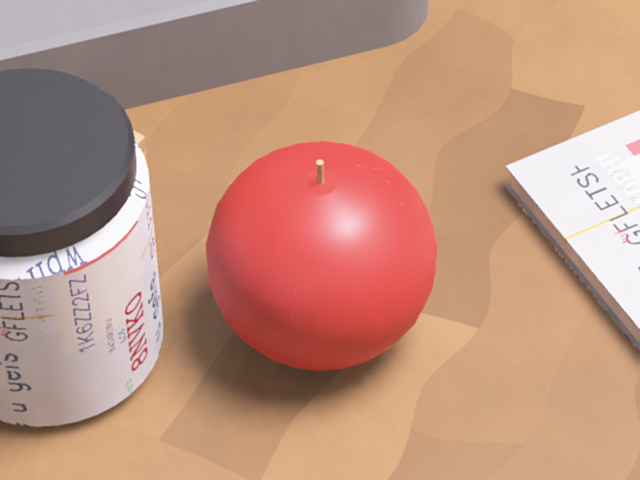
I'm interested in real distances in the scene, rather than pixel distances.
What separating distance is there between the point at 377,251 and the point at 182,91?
0.17 meters

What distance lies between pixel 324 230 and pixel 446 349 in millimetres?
85

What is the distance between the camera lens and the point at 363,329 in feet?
2.57

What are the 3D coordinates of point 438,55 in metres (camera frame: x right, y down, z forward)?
(0.049, -0.076, 0.934)

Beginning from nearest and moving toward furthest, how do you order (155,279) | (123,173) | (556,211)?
1. (123,173)
2. (155,279)
3. (556,211)

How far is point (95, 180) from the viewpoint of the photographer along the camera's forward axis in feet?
2.44

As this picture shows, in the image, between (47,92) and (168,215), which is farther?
(168,215)

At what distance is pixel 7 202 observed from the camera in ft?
2.42

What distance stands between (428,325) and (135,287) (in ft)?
0.39

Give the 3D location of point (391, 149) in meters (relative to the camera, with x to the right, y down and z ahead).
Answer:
(0.028, -0.036, 0.899)

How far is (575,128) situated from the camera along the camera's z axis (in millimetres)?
905

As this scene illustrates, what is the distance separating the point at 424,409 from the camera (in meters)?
0.81

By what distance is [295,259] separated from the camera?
773mm

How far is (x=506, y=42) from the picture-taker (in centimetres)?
93.8

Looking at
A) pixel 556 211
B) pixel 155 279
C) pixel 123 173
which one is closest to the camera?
pixel 123 173

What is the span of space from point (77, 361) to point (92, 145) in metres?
0.08

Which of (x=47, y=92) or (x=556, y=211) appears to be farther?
(x=556, y=211)

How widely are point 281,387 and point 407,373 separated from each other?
0.05 meters

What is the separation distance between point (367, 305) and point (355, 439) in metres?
0.06

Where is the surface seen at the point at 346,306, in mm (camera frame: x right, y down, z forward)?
(9, 23, 776)

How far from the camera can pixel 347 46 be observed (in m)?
0.93

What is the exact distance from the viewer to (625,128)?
2.914 ft
